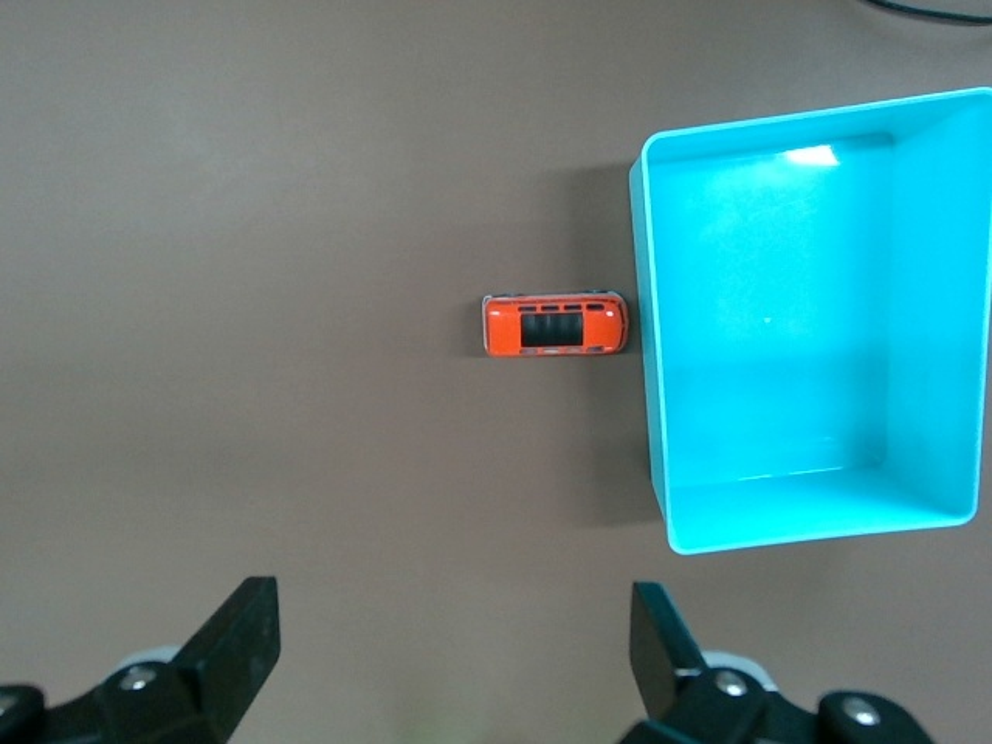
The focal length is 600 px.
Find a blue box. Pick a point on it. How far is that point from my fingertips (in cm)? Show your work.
Where the fingertips would meet: pixel (459, 592), depth ~ 16.4 cm
Blue box: pixel (814, 244), depth ~ 51.8 cm
Forward = object depth - fingertip depth = 51.8 - 16.4 = 35.4 cm
Right of the fingertips ~ 28.5 cm
Down from the fingertips ~ -17.3 cm
Straight-line distance = sqrt(forward**2 + right**2 + down**2) = sqrt(35.4**2 + 28.5**2 + (-17.3)**2) = 48.6 cm
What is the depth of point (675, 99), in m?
0.493
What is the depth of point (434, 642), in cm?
61.5
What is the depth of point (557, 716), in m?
0.634
